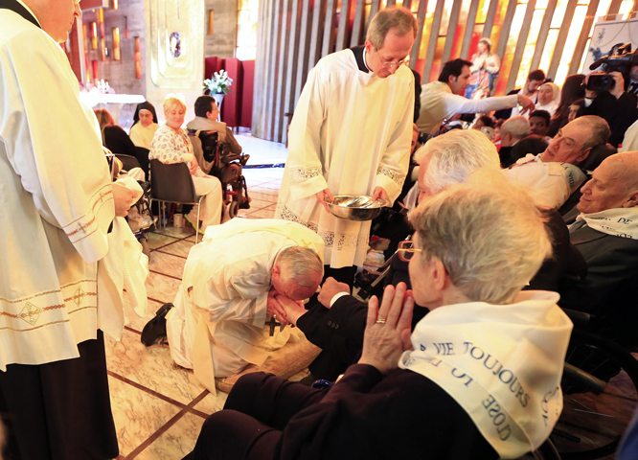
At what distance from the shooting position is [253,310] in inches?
82.4

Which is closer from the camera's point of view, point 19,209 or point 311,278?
point 19,209

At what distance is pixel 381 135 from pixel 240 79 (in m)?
15.3

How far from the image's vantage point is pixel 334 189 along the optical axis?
2.71 m

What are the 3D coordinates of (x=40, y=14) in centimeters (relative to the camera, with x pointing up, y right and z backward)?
(65, -85, -124)

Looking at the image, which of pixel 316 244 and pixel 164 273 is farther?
pixel 164 273

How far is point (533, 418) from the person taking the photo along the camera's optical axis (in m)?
0.82

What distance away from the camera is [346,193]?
106 inches

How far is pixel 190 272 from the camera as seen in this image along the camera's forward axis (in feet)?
7.06

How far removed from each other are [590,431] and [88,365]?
8.16 feet

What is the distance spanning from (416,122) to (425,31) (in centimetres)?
796

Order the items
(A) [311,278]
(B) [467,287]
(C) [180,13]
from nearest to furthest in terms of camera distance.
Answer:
(B) [467,287], (A) [311,278], (C) [180,13]

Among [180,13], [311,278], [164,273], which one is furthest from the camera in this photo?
[180,13]

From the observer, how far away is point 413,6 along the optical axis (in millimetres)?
10484

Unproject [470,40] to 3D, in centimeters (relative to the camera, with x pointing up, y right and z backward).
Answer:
(447, 359, -963)

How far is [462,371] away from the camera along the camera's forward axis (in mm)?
799

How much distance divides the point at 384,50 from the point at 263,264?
4.28ft

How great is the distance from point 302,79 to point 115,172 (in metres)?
11.9

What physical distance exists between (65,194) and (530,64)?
10.0 meters

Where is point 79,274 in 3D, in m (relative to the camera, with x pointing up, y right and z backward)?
(-0.15, -0.83, -1.41)

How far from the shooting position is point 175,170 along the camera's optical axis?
13.1 ft

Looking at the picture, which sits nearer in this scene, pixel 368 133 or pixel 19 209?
pixel 19 209

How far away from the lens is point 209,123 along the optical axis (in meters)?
5.04
